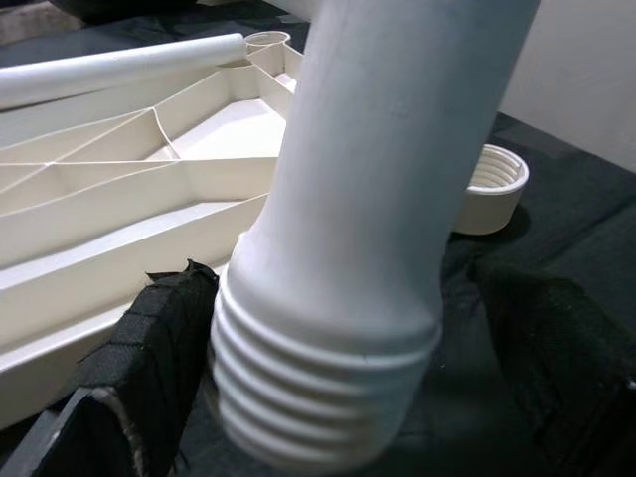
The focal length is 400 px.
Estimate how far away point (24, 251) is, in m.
0.246
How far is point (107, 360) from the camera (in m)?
0.061
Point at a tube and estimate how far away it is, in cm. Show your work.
Location: (328, 322)
Edge pixels: (271, 194), (444, 245)
Size in the image = sqrt((444 - 271)^2 + (245 - 194)^2) = 180 px
True size: about 3.0 cm
Depth = focal length * true size / size in the image = 400 * 3.0 / 180 = 6.7 cm
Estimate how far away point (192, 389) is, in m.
0.077
